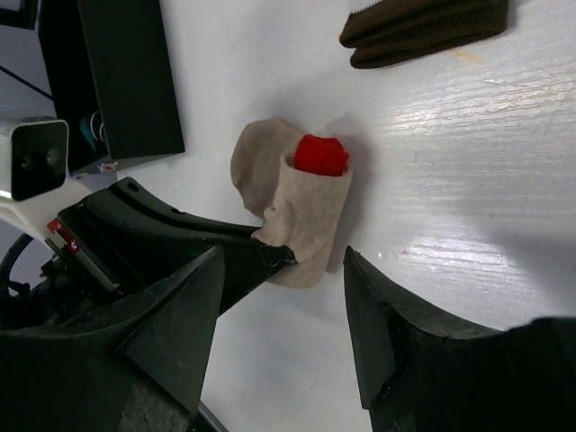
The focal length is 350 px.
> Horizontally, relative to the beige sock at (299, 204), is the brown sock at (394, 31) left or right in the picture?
Right
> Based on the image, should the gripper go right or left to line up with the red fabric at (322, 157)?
Right
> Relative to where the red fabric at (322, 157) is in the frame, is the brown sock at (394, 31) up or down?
Up
